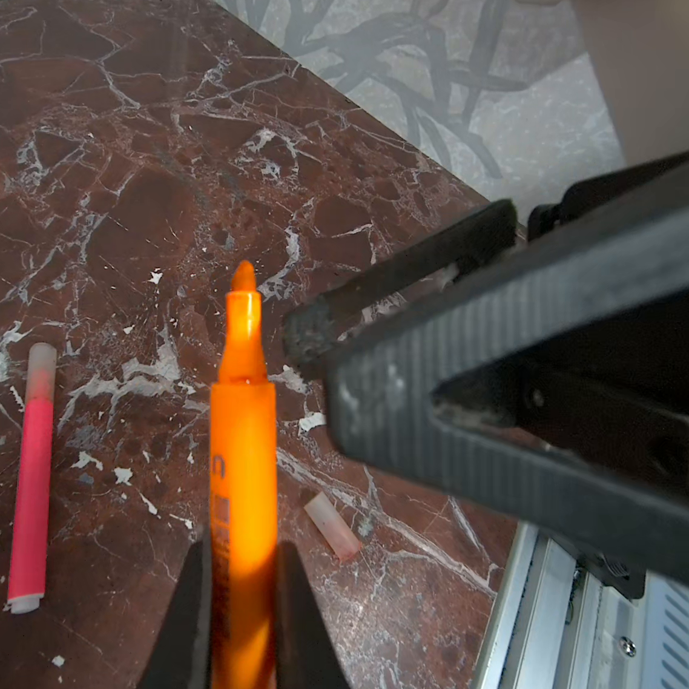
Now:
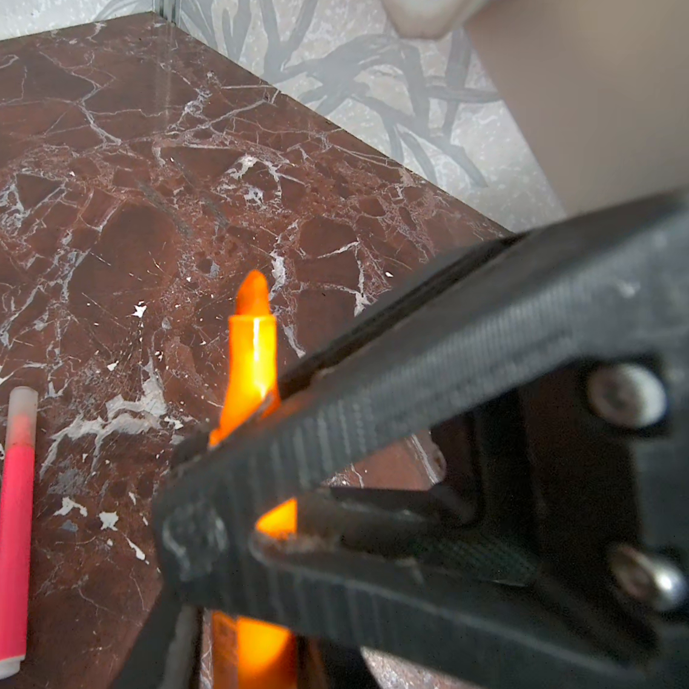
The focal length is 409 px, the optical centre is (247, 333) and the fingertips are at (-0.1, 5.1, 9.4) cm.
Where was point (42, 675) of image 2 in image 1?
[59, 613]
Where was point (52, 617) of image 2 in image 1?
[69, 561]
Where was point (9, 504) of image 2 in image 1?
[30, 453]
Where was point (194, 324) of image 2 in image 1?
[209, 294]
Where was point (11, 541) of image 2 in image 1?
[32, 487]
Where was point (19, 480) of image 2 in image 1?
[38, 431]
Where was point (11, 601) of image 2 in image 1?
[31, 542]
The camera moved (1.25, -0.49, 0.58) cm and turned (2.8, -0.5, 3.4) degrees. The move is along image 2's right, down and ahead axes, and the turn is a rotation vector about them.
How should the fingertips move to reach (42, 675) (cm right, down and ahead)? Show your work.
In image 1: (59, 613)
Lens distortion: small
Without the rotation = (59, 613) rotated by (-2.8, 0.5, -3.4) degrees = (75, 653)
Disparity in x = 75 - 42 = 33 px
Pixels from centre = 75 - 247 = -172 px
Depth = (focal length · move right - pixels from centre · move ahead) / disparity = (409 · 1.25 - (-172) · 0.58) / 33 = (511.25 - (-99.76)) / 33 = 611.01 / 33 = 18.5 cm
Right of the camera ≈ -9.3 cm
Down from the camera ≈ 14.5 cm
From the fingertips = (right, down, depth) - fingertips = (-9.3, 14.5, 18.5) - (-0.1, 5.1, 9.4) = (-9.2, 9.4, 9.1) cm
Is that point where the fingertips would close? no
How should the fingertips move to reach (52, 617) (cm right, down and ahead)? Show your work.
In image 1: (69, 561)
Lens distortion: small
Without the rotation = (69, 561) rotated by (-2.8, 0.5, -3.4) degrees = (83, 598)
Disparity in x = 83 - 52 = 31 px
Pixels from centre = 83 - 247 = -164 px
Depth = (focal length · move right - pixels from centre · move ahead) / disparity = (409 · 1.25 - (-164) · 0.58) / 31 = (511.25 - (-95.12)) / 31 = 606.37 / 31 = 19.6 cm
Right of the camera ≈ -9.3 cm
Down from the camera ≈ 12.8 cm
From the fingertips = (right, down, depth) - fingertips = (-9.3, 12.8, 19.6) - (-0.1, 5.1, 9.4) = (-9.2, 7.7, 10.2) cm
Is that point where the fingertips would close? no
